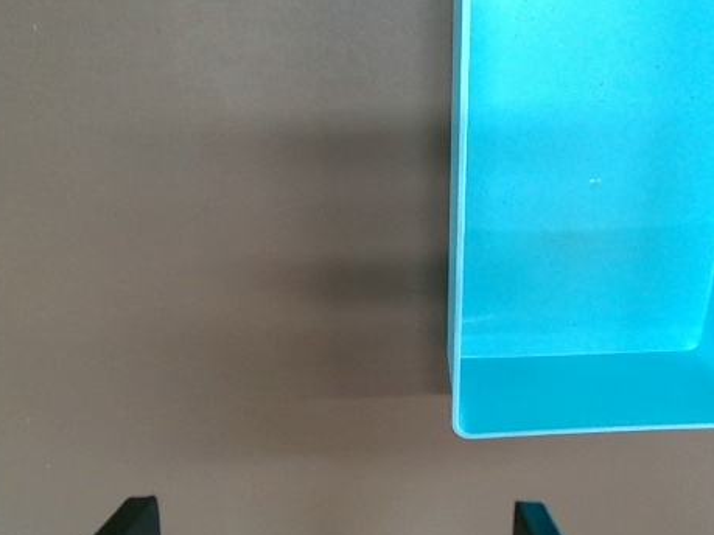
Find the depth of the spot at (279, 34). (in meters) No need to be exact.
Maybe 0.43 meters.

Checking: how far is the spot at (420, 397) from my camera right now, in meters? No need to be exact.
The camera is 0.53 meters from the spot at (420, 397).

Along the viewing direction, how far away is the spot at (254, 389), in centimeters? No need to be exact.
52 centimeters from the camera.

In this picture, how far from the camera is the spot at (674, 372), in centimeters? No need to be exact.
Its depth is about 48 centimeters.

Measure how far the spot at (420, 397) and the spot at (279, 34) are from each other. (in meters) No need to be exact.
0.31 meters

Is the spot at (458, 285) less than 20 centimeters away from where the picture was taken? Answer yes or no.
no

